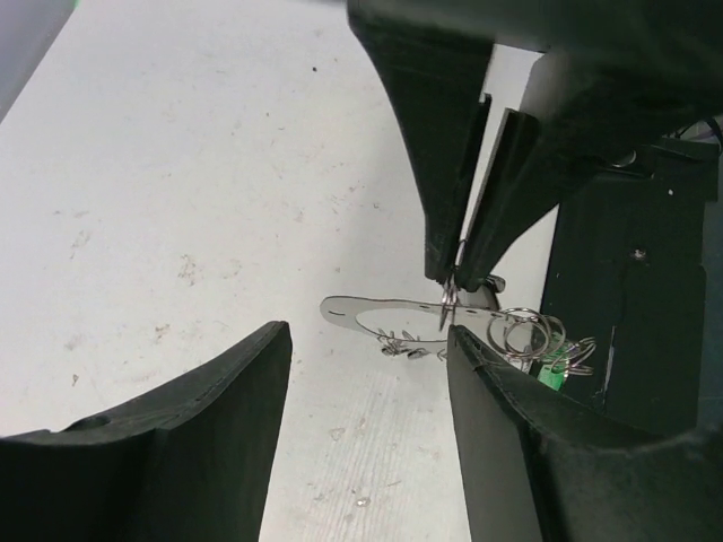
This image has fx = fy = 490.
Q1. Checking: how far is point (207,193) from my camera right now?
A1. The range from the camera to point (207,193) is 551 millimetres.

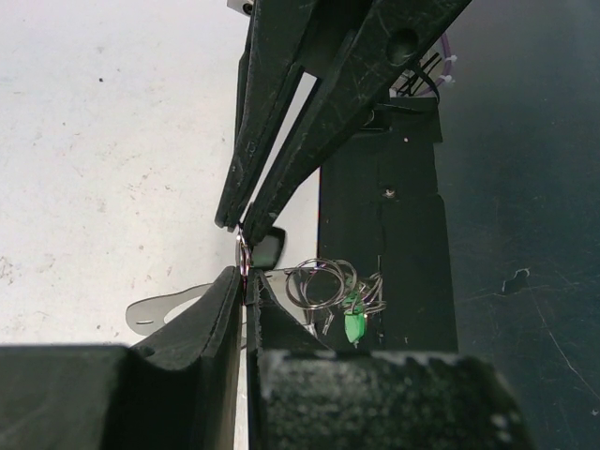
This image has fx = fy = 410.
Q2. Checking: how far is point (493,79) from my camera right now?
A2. The range from the camera to point (493,79) is 518 millimetres.

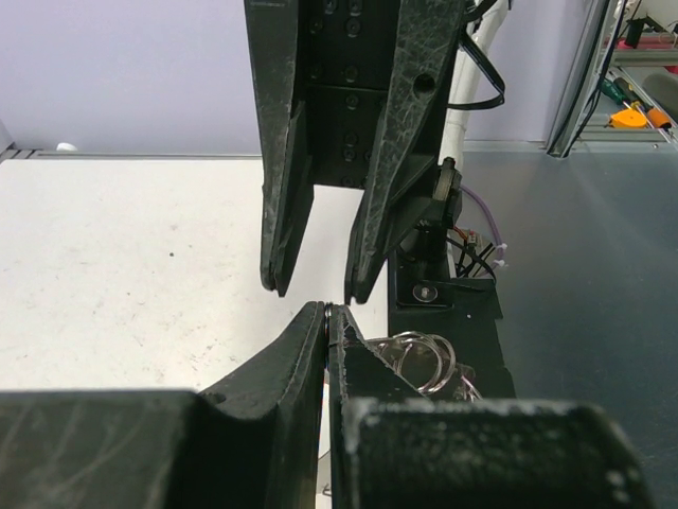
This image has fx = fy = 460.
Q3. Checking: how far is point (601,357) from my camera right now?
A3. The range from the camera to point (601,357) is 505 millimetres.

